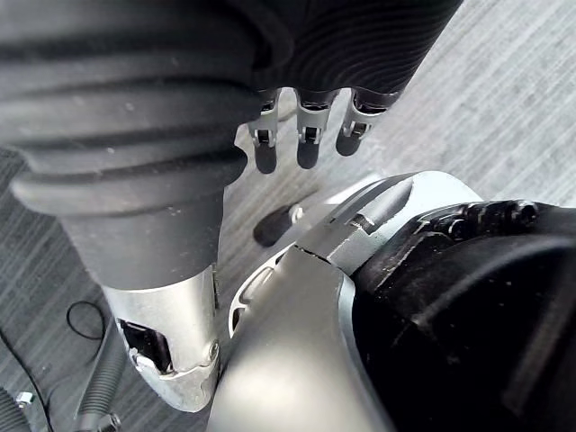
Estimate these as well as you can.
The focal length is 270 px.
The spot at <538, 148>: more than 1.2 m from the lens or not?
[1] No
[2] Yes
1
